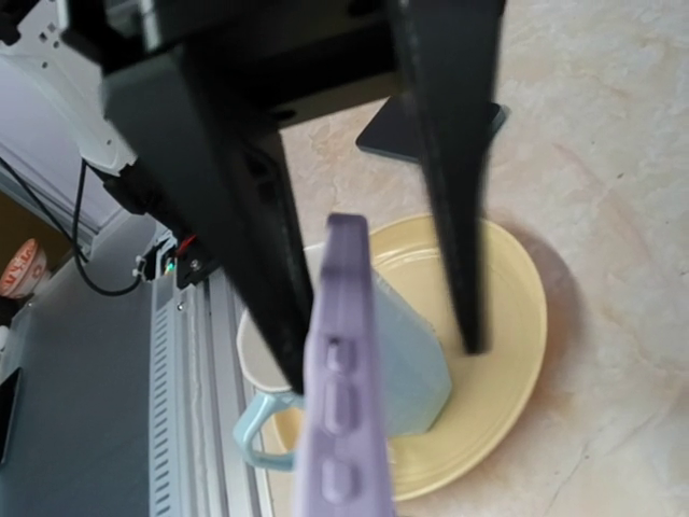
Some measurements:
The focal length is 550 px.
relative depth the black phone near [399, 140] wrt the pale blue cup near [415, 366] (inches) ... 8.3
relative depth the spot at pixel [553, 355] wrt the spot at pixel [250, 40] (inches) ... 7.6
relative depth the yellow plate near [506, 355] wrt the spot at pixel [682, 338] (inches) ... 2.0
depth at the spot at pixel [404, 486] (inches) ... 11.7
